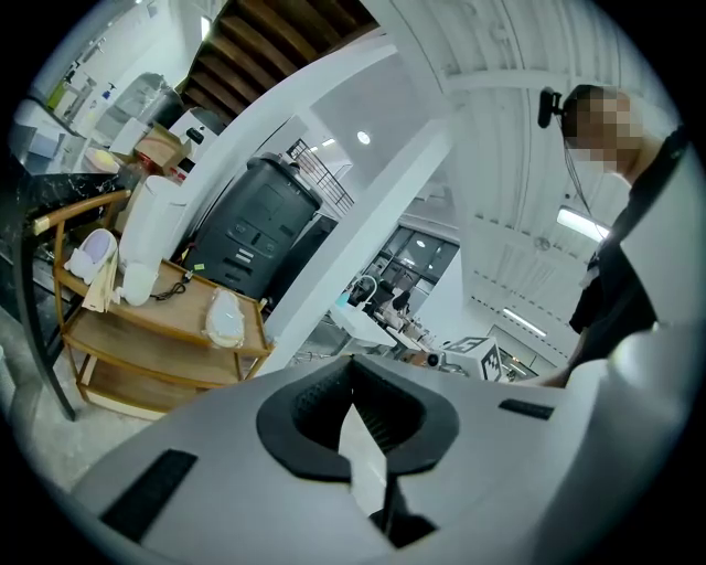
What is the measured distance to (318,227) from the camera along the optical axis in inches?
57.07

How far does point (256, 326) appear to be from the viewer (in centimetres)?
55.1

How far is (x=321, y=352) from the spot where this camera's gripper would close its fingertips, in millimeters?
1632

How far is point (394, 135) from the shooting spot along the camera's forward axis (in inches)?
114.77

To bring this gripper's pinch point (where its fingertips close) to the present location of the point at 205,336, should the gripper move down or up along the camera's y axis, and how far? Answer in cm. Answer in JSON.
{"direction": "down", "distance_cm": 9.9}

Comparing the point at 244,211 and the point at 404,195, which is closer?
the point at 244,211

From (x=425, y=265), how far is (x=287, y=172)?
17.720 ft

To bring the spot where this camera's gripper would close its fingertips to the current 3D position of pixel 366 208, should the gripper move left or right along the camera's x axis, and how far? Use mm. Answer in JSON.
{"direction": "right", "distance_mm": 89}

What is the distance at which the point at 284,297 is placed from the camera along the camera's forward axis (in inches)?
44.12

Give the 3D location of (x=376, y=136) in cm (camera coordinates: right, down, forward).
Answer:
(59.4, -338.1, 323.0)

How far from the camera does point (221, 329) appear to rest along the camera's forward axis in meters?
0.370

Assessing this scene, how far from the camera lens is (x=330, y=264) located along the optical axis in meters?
0.982

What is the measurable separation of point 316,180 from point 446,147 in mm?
4764

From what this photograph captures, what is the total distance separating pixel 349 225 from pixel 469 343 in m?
0.970

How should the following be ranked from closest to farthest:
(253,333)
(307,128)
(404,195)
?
(253,333) → (404,195) → (307,128)

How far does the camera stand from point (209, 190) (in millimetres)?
784

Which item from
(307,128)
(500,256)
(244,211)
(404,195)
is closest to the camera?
(244,211)

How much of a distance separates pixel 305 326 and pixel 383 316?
7.818 ft

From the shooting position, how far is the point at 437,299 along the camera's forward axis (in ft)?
16.526

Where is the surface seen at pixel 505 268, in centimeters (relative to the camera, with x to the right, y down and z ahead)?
(295.6, -18.3, 252.3)

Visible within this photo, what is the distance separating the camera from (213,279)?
88.0 cm

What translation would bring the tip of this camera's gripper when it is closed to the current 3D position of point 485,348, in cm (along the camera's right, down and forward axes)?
(15.5, 3.2, 5.1)

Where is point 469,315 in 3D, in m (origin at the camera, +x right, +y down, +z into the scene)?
(3.636, 1.142, 4.466)

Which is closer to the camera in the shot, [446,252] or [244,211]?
[244,211]

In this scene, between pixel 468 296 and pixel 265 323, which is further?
pixel 468 296

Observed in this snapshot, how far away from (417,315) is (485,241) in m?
3.334

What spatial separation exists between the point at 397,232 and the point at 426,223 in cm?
113.7
